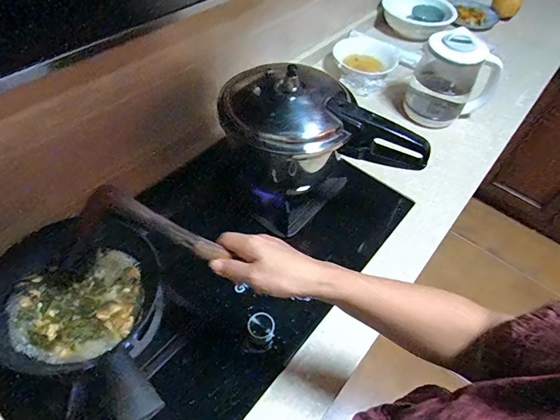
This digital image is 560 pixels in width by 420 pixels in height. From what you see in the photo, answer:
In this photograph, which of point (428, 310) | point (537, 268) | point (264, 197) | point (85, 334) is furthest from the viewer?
point (537, 268)

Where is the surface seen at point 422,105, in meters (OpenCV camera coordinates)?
(0.364, -0.265, 0.961)

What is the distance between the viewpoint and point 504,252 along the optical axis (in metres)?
1.72

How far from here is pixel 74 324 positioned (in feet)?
1.68

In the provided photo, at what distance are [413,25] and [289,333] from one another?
106.7 centimetres

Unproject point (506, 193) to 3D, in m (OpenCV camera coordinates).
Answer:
(1.029, -0.075, 1.705)

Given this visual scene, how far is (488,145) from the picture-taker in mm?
977

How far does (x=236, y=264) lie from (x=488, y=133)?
865mm

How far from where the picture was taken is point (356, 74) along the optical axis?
1035 millimetres

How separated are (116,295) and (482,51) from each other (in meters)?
0.89

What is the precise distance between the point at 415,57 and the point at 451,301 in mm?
899

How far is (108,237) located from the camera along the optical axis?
595mm

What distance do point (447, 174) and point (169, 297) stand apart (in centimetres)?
66.4

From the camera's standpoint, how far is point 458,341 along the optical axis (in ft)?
1.25

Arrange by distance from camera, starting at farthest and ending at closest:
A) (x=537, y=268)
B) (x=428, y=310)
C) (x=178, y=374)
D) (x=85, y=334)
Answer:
(x=537, y=268) → (x=178, y=374) → (x=85, y=334) → (x=428, y=310)

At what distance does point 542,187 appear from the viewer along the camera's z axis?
161.0 cm

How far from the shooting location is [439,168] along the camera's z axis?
0.88 metres

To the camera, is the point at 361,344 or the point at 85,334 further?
the point at 361,344

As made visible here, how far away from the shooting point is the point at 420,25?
1199 millimetres

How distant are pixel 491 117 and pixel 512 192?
872mm

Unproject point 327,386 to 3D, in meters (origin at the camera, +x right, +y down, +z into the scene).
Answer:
(0.075, 0.278, 0.596)

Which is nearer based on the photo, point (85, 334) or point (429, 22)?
point (85, 334)

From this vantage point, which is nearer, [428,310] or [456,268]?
[428,310]
